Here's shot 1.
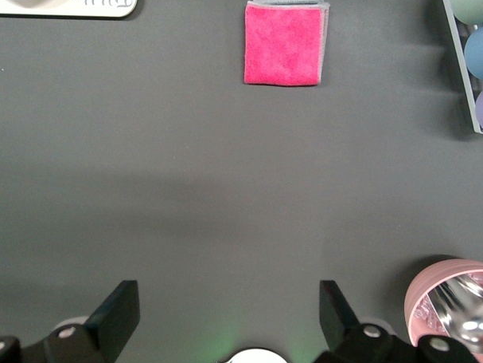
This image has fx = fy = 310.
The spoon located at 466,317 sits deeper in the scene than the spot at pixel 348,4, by 0.08 m.
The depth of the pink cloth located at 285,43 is 0.46 m.
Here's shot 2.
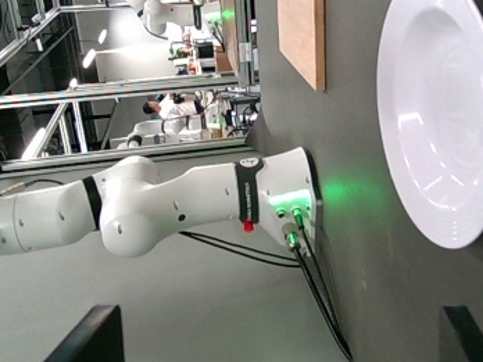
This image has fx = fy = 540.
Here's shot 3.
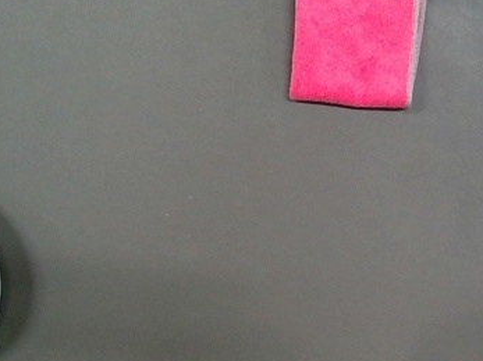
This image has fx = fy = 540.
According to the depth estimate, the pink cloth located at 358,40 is 0.52 m from the camera.
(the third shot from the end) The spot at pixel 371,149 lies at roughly 0.51 m from the camera.
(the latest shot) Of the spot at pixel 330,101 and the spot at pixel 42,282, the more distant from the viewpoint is the spot at pixel 42,282.
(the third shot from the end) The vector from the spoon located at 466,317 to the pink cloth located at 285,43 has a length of 0.57 m.
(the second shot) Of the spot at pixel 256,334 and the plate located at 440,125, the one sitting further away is the spot at pixel 256,334.
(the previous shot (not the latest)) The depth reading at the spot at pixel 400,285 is 0.62 m.
